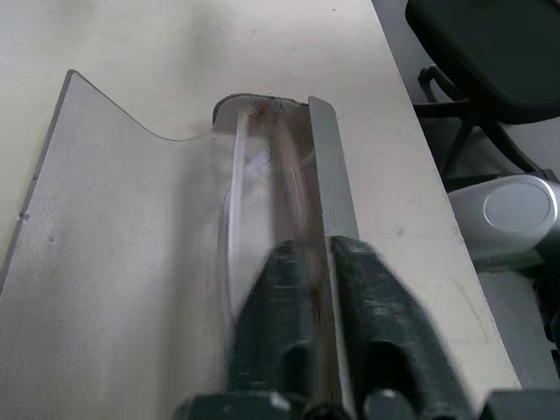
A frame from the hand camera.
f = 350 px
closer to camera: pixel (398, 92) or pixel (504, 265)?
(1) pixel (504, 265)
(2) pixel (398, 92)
2
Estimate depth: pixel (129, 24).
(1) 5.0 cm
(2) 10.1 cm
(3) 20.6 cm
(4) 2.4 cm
3
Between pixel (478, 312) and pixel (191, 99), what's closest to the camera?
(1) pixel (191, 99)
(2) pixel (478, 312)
2
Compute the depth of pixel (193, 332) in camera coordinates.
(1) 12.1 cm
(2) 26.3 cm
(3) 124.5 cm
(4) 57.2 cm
1
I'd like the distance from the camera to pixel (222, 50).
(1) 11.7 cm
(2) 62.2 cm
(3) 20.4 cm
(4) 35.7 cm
3
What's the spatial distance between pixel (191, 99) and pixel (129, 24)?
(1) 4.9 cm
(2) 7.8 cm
2
